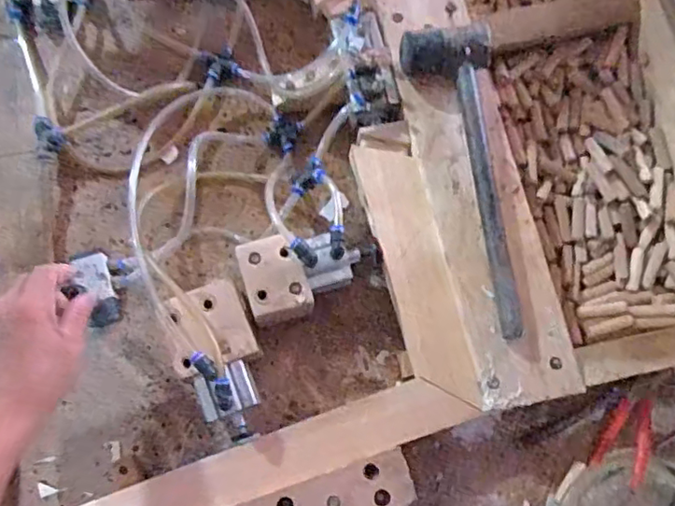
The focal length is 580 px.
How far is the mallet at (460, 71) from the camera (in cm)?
59.7
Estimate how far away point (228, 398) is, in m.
0.537
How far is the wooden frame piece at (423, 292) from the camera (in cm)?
61.0
